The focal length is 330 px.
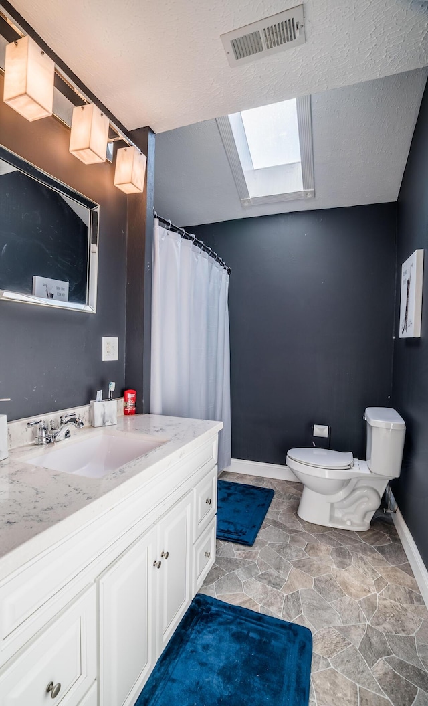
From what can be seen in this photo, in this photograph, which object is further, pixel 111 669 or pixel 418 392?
pixel 418 392

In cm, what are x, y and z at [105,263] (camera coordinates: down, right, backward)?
(-44, -53, -164)

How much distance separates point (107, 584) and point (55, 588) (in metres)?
0.18

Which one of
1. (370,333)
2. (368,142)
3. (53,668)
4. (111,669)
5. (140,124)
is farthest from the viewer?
(370,333)

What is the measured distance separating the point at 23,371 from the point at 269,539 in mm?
1652

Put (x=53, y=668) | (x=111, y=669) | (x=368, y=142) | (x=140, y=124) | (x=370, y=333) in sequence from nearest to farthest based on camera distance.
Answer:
1. (x=53, y=668)
2. (x=111, y=669)
3. (x=140, y=124)
4. (x=368, y=142)
5. (x=370, y=333)

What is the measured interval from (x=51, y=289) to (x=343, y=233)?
2269 millimetres

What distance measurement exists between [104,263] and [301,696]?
184 centimetres

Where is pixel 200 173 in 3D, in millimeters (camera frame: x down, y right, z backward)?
(-1307, -100, -2434)

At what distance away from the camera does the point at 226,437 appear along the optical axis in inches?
110

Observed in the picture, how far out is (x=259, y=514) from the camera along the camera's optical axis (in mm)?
2248

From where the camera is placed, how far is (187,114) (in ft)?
5.39

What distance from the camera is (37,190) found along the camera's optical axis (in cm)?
123

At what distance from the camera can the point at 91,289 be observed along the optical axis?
1.51 metres

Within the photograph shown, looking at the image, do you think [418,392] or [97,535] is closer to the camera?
[97,535]

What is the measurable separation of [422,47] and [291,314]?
1.78 m

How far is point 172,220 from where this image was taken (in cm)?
299

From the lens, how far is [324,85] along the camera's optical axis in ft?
4.82

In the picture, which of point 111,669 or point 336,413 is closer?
point 111,669

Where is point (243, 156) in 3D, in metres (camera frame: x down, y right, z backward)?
(-1.43, 0.21, -2.42)

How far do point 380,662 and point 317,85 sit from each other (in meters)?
2.32

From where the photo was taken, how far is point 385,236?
2564 millimetres

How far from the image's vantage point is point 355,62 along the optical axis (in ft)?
4.36
